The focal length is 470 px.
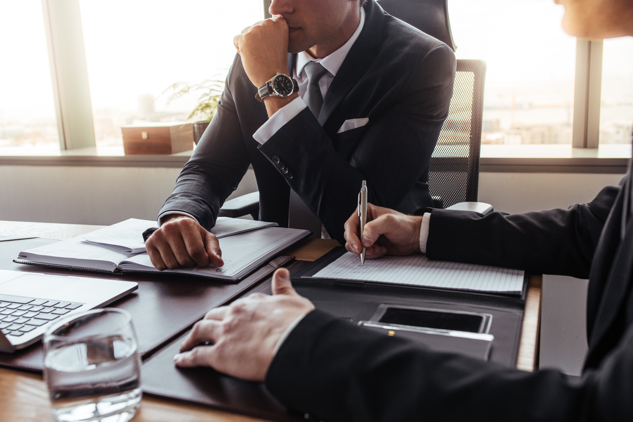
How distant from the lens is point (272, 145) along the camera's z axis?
46.3 inches

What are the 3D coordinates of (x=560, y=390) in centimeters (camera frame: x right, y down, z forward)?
(22, 16, 43)

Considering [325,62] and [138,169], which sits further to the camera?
[138,169]

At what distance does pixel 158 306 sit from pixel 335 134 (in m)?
0.80

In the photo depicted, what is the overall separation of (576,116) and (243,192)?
1670 mm

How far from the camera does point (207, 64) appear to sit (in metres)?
2.75

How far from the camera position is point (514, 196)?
209cm

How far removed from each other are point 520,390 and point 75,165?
9.59ft

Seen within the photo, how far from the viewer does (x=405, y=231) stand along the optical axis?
0.96 meters

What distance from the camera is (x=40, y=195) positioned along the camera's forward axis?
2.97m

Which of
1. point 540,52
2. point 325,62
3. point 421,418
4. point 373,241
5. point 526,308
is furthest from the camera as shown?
point 540,52

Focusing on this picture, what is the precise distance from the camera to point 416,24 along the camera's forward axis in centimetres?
160

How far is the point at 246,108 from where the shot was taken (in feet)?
5.08

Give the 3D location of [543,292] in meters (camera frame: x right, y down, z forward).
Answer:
(0.79, 0.28, 1.64)

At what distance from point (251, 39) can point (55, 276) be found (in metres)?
0.80

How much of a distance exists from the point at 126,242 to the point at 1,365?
50 centimetres

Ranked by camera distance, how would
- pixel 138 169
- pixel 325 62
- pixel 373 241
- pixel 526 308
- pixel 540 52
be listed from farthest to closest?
pixel 138 169 > pixel 540 52 > pixel 325 62 > pixel 373 241 > pixel 526 308

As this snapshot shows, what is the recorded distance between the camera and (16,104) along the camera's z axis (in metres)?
3.18

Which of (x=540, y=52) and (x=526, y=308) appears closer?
(x=526, y=308)

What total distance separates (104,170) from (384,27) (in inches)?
77.6

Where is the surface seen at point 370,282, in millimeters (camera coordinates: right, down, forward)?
(91, 120, 802)

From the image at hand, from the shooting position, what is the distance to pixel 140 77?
9.52ft

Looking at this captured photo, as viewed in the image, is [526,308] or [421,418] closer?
[421,418]
